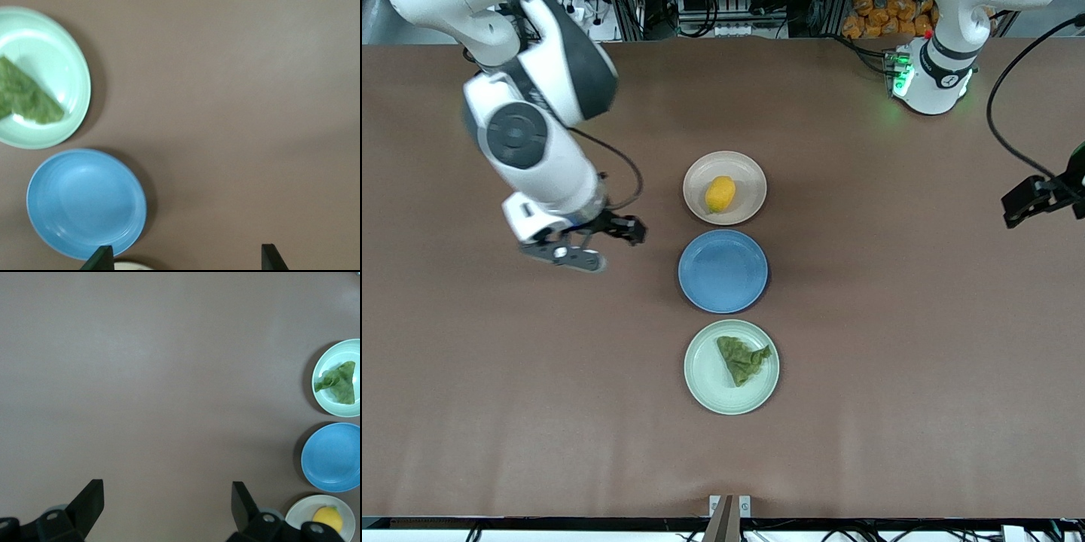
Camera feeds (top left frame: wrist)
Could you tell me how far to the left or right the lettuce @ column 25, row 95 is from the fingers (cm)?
Left: 25.8 cm.
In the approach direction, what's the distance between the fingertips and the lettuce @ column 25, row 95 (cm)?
23.0 cm.
